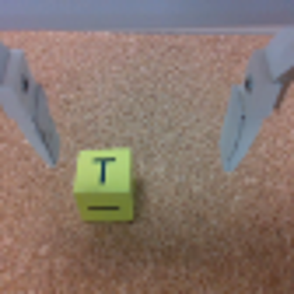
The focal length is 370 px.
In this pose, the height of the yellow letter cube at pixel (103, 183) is 33 millimetres.
